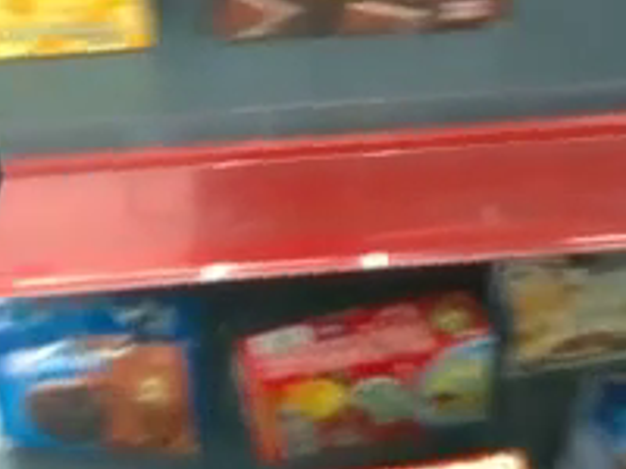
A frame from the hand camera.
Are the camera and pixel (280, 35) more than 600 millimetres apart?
no
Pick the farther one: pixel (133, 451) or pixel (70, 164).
pixel (133, 451)
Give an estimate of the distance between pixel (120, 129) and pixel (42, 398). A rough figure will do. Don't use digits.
three hundred sixty-eight millimetres
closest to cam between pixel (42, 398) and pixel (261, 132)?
pixel (261, 132)
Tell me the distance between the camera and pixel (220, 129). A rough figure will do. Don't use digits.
two hundred ninety millimetres
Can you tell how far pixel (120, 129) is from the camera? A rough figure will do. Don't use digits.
two hundred eighty-eight millimetres
